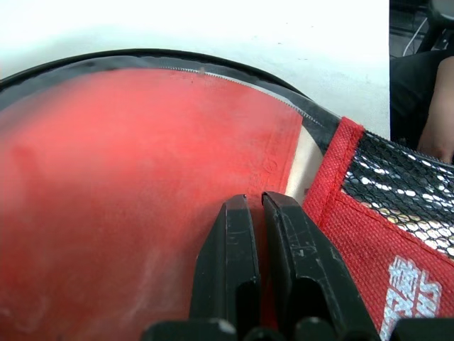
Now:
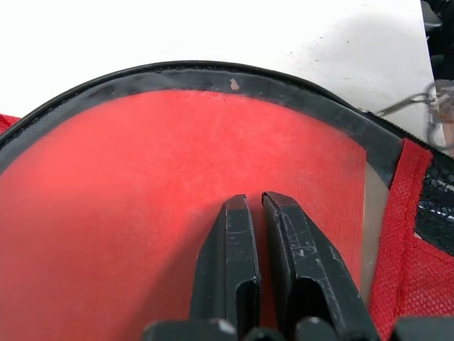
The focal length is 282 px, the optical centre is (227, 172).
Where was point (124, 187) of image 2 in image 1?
[83, 152]
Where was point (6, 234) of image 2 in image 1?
out of view
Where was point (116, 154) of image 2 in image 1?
[78, 124]
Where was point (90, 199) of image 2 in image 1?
[51, 162]
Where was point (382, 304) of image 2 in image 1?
hidden
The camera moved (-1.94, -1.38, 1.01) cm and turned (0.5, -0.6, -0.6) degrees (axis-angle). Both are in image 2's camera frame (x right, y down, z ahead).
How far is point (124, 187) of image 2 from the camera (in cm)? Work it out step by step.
Same point in image 1: (83, 152)
Lens distortion: small
With the camera's turn undone = (83, 152) rotated by (-0.5, 0.6, 0.6) degrees = (87, 153)
Disparity in x = 87 − 124 = -37 px
Pixels from centre = 87 − 227 = -140 px
Depth = (focal length × move right − pixels from centre × move ahead) / disparity = (282 × (-1.94) − (-140) × 1.01) / (-37) = (-547.08 − (-141.4)) / (-37) = -405.68 / (-37) = 11.0 cm
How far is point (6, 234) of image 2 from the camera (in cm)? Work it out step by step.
Same point in image 1: out of view, so can't triangulate
Estimated depth ≈ 9.5 cm
